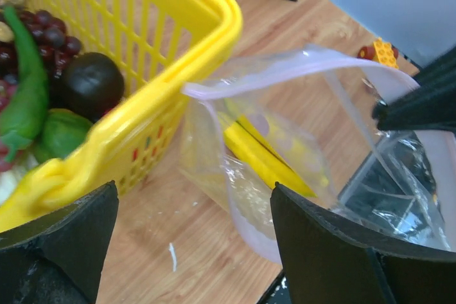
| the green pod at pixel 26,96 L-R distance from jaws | left: 5.7 inches |
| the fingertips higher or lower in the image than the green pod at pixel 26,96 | lower |
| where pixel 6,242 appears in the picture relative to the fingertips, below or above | below |
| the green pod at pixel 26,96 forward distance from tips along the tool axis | 4.1 inches |
